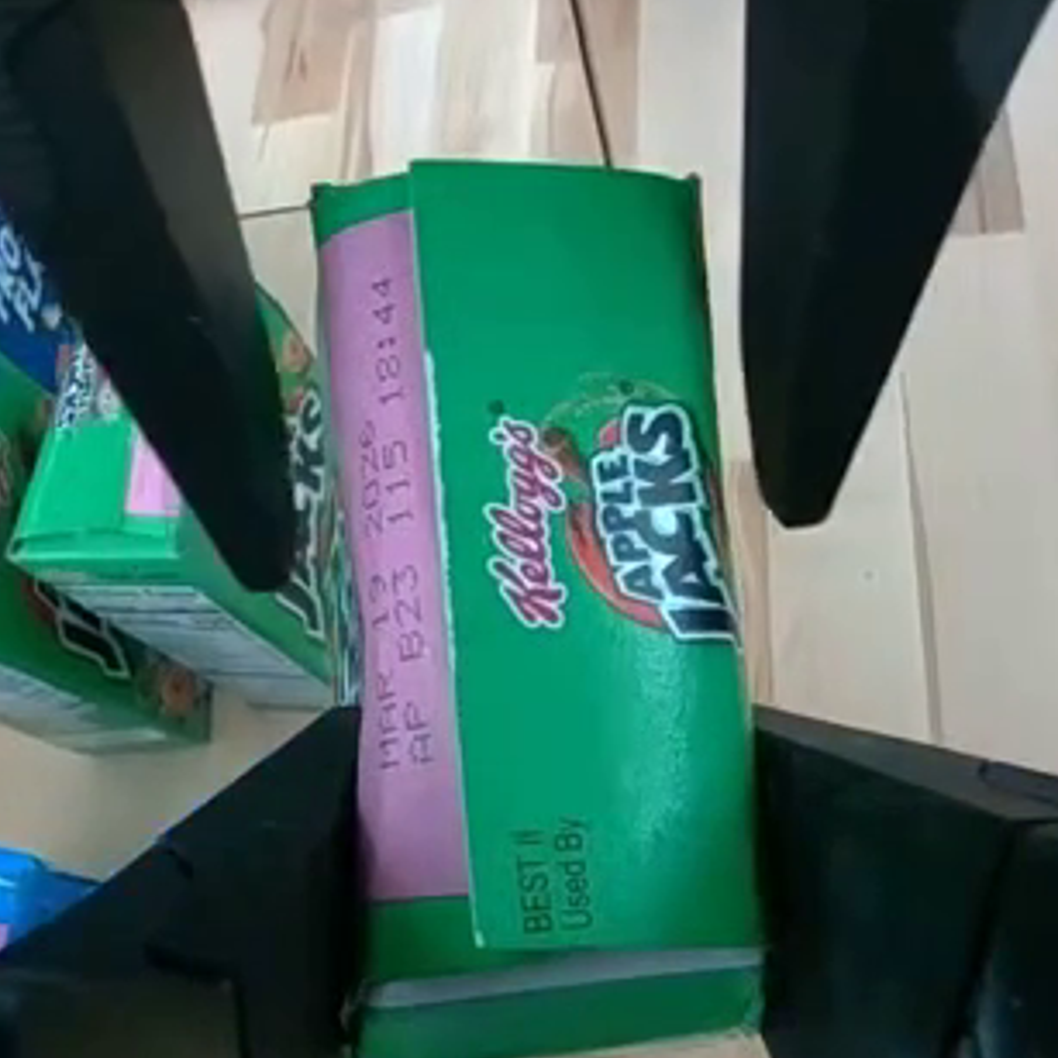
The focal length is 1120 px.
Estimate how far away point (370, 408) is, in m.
0.092
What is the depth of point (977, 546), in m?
0.341
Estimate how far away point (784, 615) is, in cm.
35.0
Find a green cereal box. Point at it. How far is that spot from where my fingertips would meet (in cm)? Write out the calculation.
Where the fingertips would meet: pixel (527, 757), depth ~ 11.0 cm
Green cereal box: pixel (518, 339), depth ~ 9.2 cm
Forward = object depth - fingertip depth = 9.2 - 11.0 = -1.8 cm
Right of the fingertips ~ -0.2 cm
Down from the fingertips ~ -3.7 cm
Distance = sqrt(forward**2 + right**2 + down**2) = sqrt((-1.8)**2 + (-0.2)**2 + (-3.7)**2) = 4.1 cm
